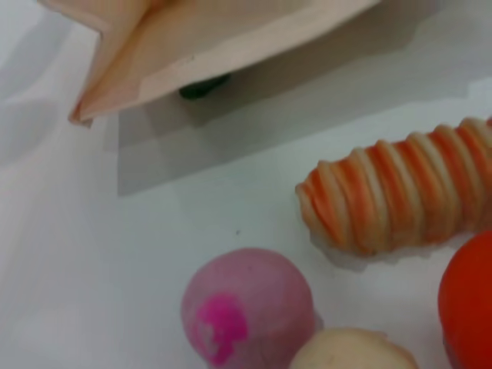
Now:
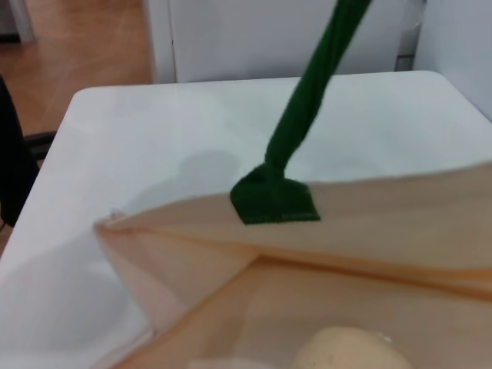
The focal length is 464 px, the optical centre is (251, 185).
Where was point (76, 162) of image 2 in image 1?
out of view
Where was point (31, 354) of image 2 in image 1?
out of view
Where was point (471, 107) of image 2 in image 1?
out of view
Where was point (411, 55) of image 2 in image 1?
out of view
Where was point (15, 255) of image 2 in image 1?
out of view
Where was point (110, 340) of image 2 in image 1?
[65, 132]
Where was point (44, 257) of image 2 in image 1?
out of view
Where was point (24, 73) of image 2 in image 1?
out of view
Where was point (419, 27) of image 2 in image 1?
out of view
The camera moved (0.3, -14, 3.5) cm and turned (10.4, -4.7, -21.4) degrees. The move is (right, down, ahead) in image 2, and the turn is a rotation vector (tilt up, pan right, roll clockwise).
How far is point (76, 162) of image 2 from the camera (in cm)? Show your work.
In image 1: out of view, so can't triangulate
Estimated depth ≈ 54.9 cm
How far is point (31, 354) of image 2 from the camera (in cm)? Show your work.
In image 1: out of view, so can't triangulate
Estimated depth ≈ 35.2 cm
